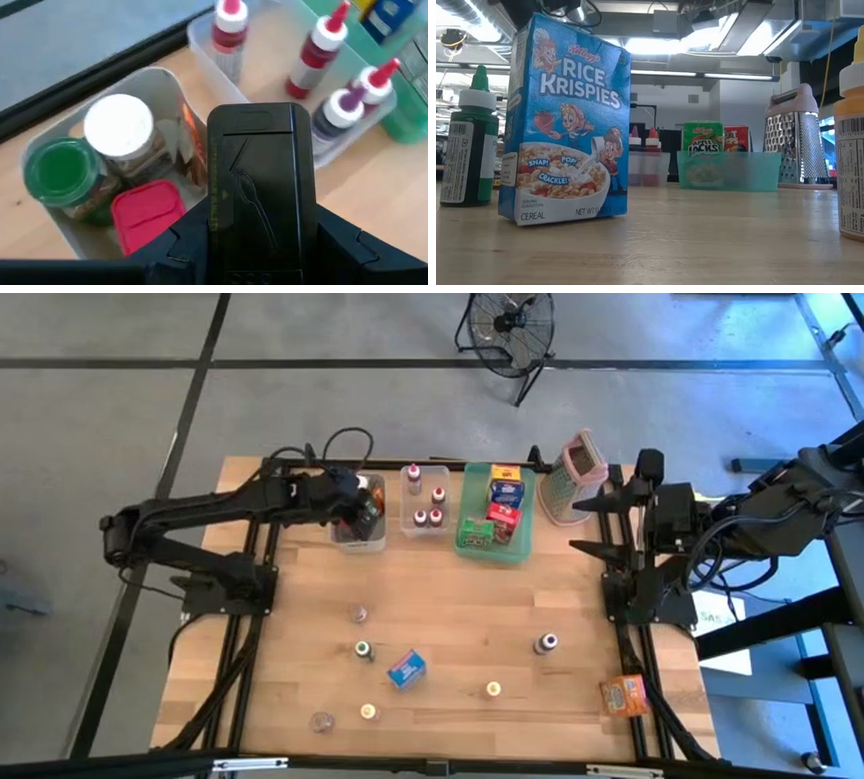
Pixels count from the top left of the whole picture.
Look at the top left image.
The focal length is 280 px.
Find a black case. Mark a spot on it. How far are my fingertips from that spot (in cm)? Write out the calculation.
Where the fingertips would meet: pixel (254, 206), depth ≈ 11.0 cm
Black case: pixel (254, 198), depth ≈ 7.7 cm
Forward = object depth − fingertip depth = 7.7 − 11.0 = -3.3 cm
Right of the fingertips ≈ -0.3 cm
Down from the fingertips ≈ -0.8 cm
Total distance = √(forward² + right² + down²) = √((-3.3)² + (-0.3)² + (-0.8)²) = 3.4 cm
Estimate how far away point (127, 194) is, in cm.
19.6
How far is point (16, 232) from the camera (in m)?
0.259
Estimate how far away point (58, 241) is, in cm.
26.0
